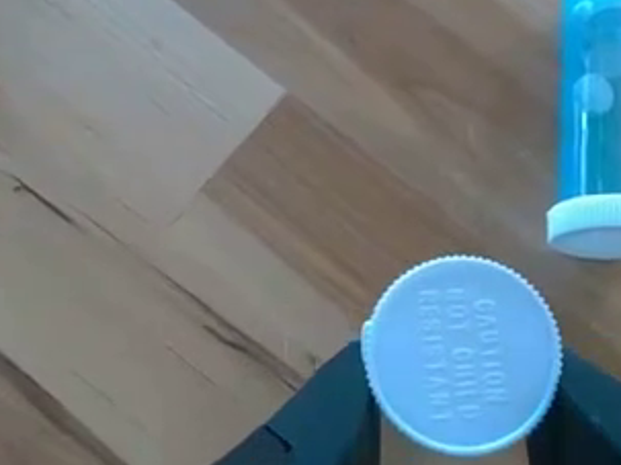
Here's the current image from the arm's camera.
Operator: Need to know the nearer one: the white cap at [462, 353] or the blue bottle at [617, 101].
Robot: the white cap
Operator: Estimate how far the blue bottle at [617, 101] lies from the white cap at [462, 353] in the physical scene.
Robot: 7.6 cm
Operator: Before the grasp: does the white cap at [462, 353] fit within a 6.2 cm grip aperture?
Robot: yes
